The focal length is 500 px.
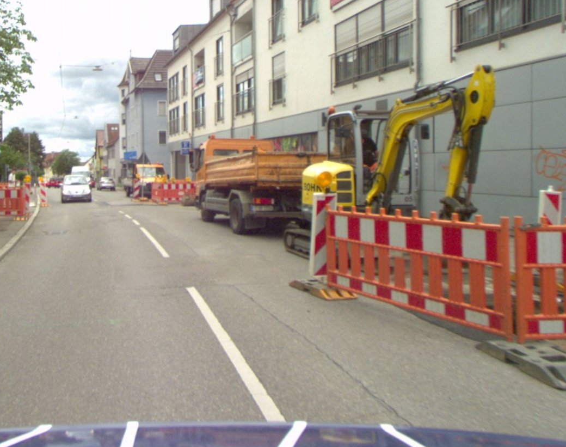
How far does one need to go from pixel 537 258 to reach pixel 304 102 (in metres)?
16.3

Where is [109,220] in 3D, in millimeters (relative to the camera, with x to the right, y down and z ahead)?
(-5984, -47, 16342)

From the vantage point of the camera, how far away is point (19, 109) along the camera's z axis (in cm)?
1127

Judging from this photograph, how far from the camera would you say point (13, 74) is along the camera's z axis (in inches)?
459

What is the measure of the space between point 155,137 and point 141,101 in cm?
409

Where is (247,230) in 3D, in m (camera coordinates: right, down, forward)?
(-0.92, 0.17, 11.94)

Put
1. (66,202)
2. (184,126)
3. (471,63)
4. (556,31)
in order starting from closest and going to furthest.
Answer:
(556,31) → (471,63) → (66,202) → (184,126)

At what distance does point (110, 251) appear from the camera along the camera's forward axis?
32.6ft

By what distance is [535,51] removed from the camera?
11.6m

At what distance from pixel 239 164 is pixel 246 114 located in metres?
14.5

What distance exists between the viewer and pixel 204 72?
113ft

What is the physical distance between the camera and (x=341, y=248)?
20.2ft

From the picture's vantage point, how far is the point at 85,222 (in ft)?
49.9

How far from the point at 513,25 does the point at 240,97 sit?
15959 millimetres

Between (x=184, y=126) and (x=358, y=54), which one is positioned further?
(x=184, y=126)

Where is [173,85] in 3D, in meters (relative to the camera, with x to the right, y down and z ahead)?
(-9.24, -11.69, 40.76)

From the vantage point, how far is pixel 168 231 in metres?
13.0

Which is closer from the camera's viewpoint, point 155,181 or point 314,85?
point 314,85

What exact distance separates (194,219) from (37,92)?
6685 millimetres

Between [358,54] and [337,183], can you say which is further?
[358,54]

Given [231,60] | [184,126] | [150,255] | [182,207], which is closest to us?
[150,255]

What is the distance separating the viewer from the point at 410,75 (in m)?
14.9

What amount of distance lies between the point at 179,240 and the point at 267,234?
2626 mm
